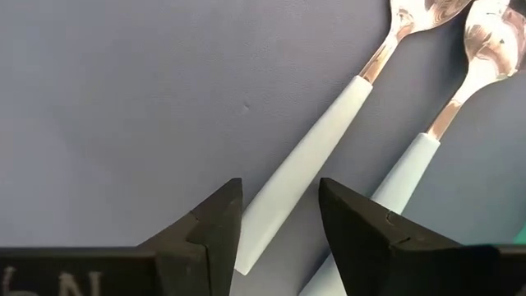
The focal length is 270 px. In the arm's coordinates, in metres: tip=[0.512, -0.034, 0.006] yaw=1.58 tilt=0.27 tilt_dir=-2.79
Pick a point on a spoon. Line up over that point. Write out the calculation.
Spoon: pixel (417, 15)
Going straight down, the gripper lands at: (286, 191)
Error right in the image ≈ 0.047 m
Error up in the image ≈ 0.069 m
Image right, in the arm's axes = (cos(yaw), sin(yaw)) = (cos(1.58), sin(1.58)) = (-0.009, 1.000)
Image up, in the arm's axes = (-sin(yaw), cos(yaw)) = (-1.000, -0.009)
Move = error right × image right + error up × image up = 0.047 × (-0.009, 1.000) + 0.069 × (-1.000, -0.009) = (-0.069, 0.046) m
Target = tip + move = (0.512, -0.034) + (-0.069, 0.046) = (0.443, 0.012) m
Distance to move = √((-0.069)² + 0.046²) = 0.083 m
Lined up before the move (within 0.02 m)? 0.083 ≥ 0.02, so no
